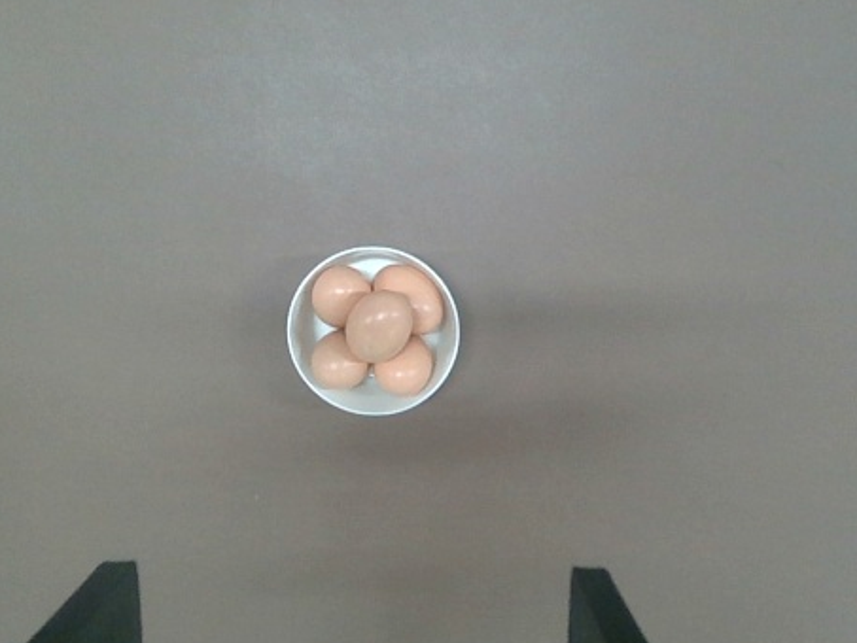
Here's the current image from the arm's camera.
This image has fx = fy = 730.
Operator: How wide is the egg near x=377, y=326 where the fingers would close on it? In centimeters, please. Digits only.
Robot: 4.5
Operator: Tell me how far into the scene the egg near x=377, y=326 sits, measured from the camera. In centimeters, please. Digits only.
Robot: 50.9
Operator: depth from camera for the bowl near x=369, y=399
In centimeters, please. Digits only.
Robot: 52.9
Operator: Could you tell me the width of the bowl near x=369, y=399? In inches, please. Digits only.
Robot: 4.8
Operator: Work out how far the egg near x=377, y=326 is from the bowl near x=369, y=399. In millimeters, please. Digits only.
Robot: 57
